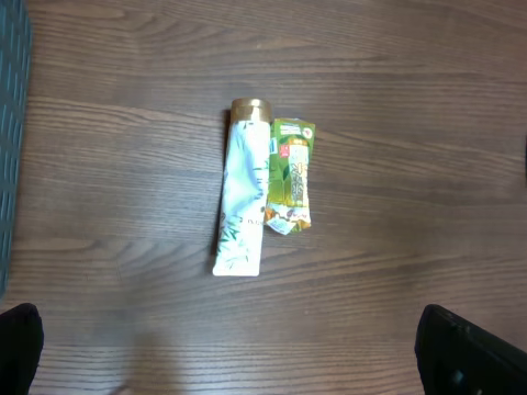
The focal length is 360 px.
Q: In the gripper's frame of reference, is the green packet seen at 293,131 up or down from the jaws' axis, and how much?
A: down 4 cm
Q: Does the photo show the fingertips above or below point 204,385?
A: above
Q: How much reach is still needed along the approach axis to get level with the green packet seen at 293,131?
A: around 35 cm
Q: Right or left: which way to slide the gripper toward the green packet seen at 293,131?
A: right
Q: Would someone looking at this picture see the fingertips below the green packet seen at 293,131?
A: yes
